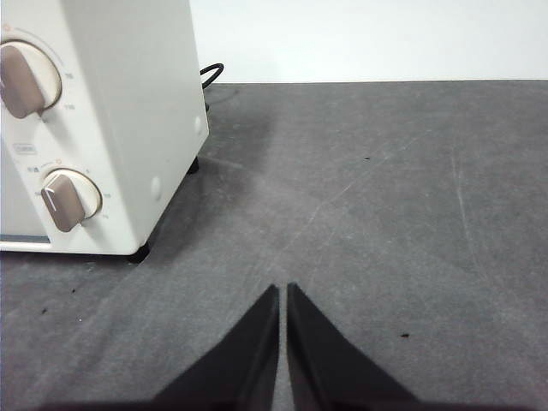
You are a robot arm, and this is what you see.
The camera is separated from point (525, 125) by 20.1 in.
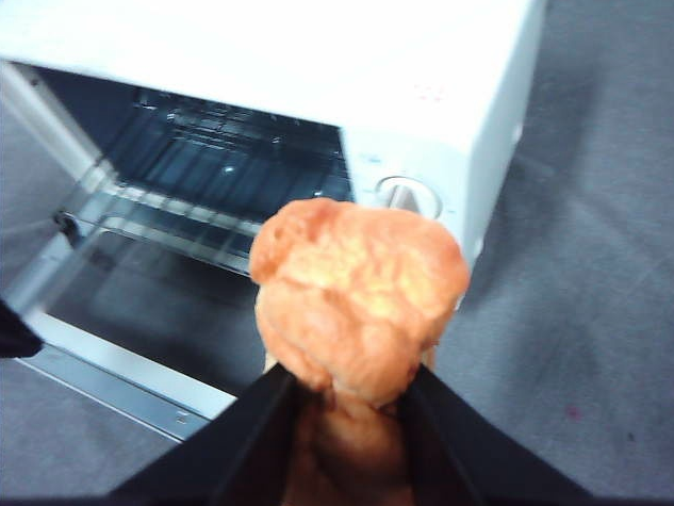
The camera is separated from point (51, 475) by 14.6 in.
